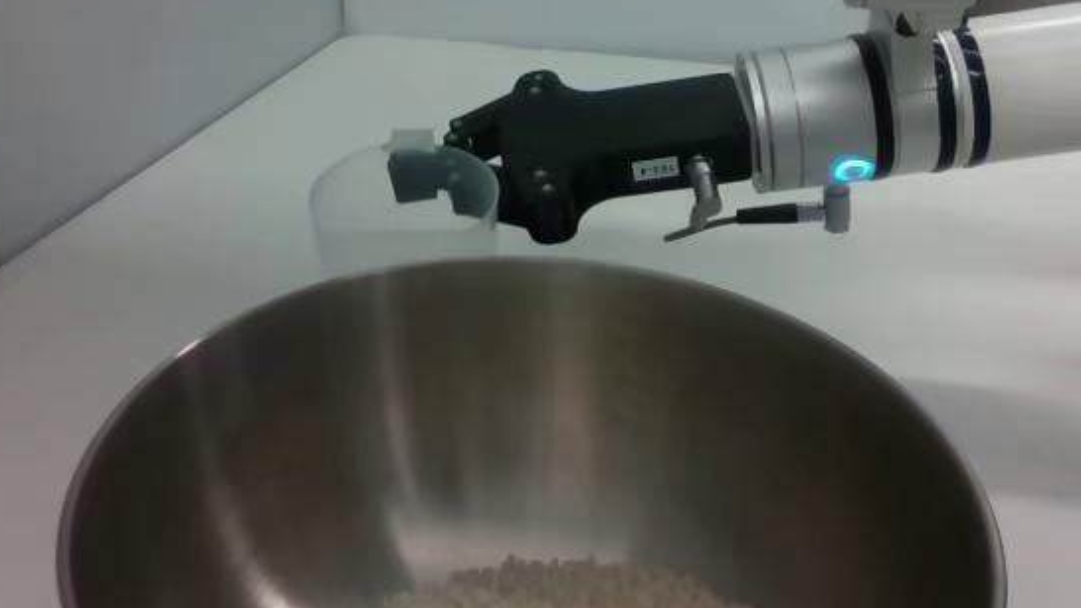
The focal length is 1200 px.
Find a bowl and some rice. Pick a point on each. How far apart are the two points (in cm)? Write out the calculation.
Bowl: at (396, 428), depth ≈ 39.0 cm
Rice: at (573, 583), depth ≈ 37.7 cm
Offset in the image plane ≈ 7.1 cm
Depth offset = 39.0 - 37.7 = 1.3 cm
Distance = sqrt(offset in the image plane^2 + depth offset^2) = sqrt(7.1^2 + 1.3^2) = 7.2 cm
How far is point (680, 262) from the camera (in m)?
0.57
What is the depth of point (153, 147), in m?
0.69
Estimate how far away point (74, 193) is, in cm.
63.1
